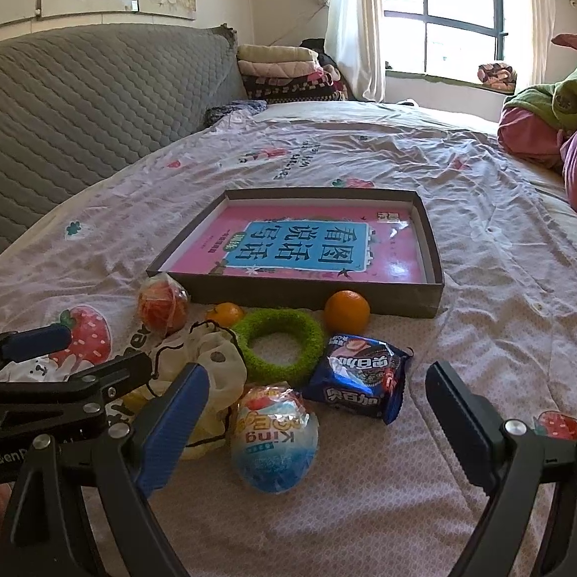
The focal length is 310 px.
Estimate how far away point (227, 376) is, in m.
0.170
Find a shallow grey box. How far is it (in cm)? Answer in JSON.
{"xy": [302, 292], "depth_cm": 27.3}
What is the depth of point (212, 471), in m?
0.161
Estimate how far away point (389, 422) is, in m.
0.170
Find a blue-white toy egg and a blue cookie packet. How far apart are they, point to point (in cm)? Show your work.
Blue-white toy egg: at (275, 442), depth ≈ 14.7 cm
Blue cookie packet: at (362, 377), depth ≈ 19.2 cm
Difference across the image ≈ 5.7 cm
Depth difference = 19.2 − 14.7 = 4.5 cm
Straight-line distance = √(difference across the image² + depth difference²) = √(5.7² + 4.5²) = 7.3 cm
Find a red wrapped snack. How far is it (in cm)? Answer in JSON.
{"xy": [163, 305], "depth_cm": 23.5}
